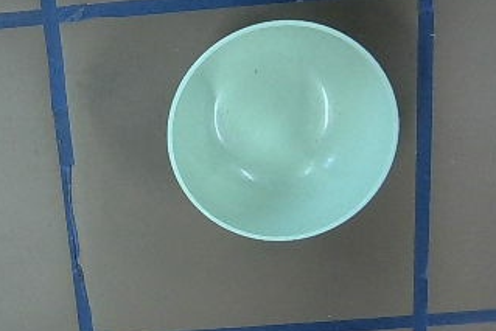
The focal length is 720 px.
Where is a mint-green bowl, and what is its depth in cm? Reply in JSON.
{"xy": [285, 123], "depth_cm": 47.3}
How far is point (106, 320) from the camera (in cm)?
52.5
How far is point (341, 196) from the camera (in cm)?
44.9
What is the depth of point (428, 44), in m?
0.465
